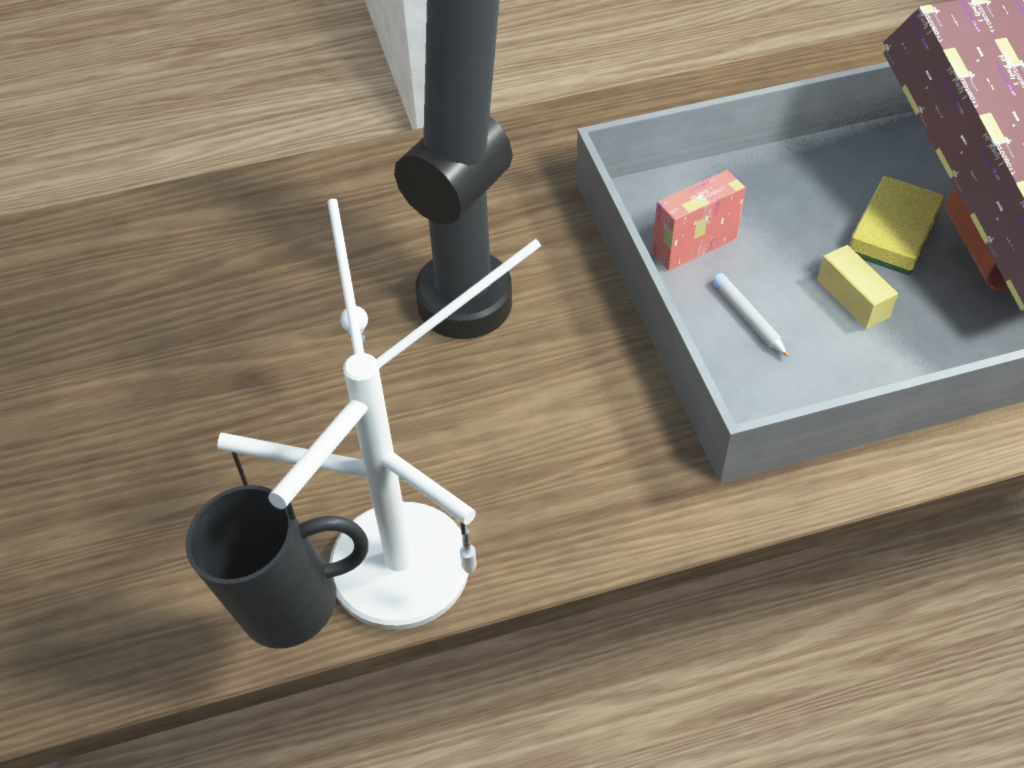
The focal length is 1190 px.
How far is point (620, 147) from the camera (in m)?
1.246
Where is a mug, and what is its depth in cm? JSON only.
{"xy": [286, 583], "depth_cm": 76.3}
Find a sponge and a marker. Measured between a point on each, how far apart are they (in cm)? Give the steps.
Sponge: pixel (896, 225), depth ≈ 118.8 cm
Marker: pixel (749, 313), depth ≈ 114.1 cm
Offset across the image ≈ 18.0 cm
Depth offset = 118.8 − 114.1 = 4.7 cm
Straight-line distance = √(offset across the image² + depth offset²) = √(18.0² + 4.7²) = 18.6 cm
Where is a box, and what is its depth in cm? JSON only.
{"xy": [697, 220], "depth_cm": 115.8}
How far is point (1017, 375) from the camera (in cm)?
104.8
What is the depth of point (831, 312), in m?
1.156
